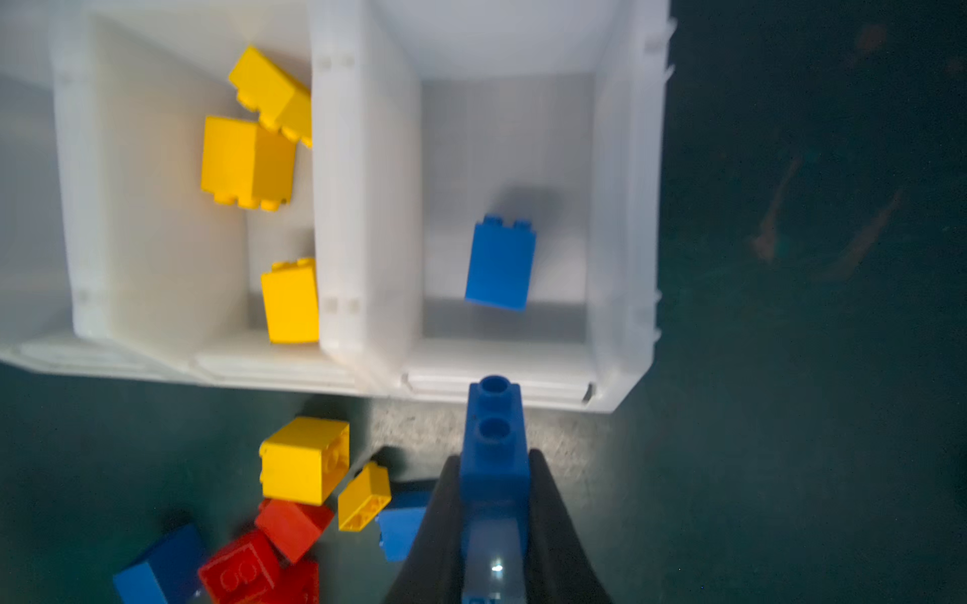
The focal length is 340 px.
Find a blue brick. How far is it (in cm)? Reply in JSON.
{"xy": [501, 252], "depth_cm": 17.4}
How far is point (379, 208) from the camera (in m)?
0.15
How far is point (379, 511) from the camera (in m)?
0.21
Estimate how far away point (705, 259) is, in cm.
19.6
